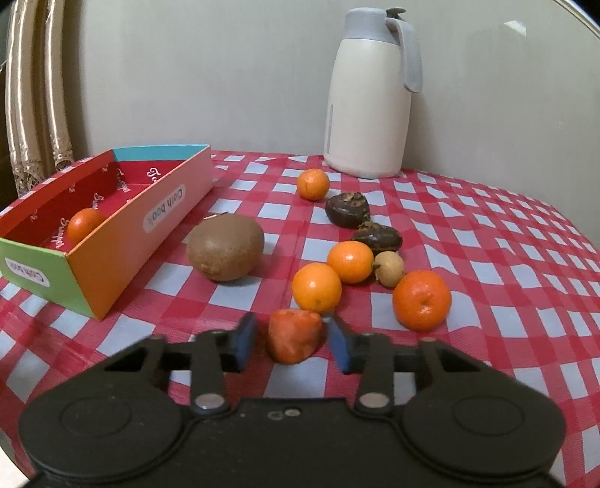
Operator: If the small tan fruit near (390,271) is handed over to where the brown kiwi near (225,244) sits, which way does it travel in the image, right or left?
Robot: left
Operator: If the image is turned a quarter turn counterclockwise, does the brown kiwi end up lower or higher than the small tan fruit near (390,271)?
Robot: lower
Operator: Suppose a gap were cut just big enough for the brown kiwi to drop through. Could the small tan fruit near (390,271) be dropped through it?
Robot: yes
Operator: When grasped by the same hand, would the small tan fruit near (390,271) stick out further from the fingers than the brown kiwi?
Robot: no
